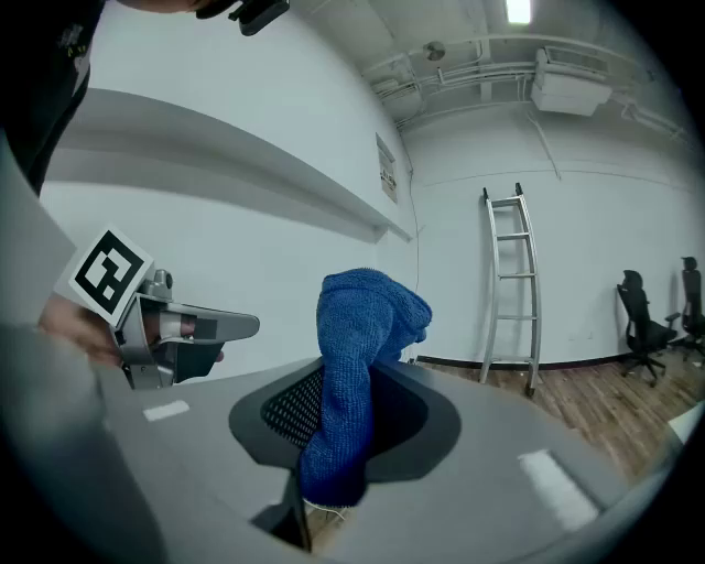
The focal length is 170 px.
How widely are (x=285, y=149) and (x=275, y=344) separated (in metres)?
0.68

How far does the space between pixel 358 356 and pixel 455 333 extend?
6.403 ft

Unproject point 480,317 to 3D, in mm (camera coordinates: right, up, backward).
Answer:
(1311, -432, -1442)

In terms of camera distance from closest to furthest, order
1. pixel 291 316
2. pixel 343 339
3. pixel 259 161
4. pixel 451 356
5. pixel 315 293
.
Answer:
pixel 343 339 → pixel 259 161 → pixel 291 316 → pixel 315 293 → pixel 451 356

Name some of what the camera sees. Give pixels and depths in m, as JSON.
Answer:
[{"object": "cloth", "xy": [355, 365], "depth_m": 0.082}]

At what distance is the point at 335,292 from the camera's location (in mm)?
99

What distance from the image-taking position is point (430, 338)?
5.709 feet

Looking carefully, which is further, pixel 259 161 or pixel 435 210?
pixel 435 210

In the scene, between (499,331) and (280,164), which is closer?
(280,164)

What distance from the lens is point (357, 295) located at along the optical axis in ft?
0.32

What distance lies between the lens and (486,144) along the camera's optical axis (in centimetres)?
124.1

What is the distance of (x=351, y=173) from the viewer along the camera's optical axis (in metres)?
0.75

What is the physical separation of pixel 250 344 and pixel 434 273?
5.764 ft

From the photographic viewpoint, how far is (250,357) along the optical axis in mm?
477

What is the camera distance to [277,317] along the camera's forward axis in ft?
1.89

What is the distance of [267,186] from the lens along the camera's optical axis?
1.774 ft

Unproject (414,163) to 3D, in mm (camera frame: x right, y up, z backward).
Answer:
(738, 1358, -1717)

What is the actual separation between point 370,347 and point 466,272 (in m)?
1.85
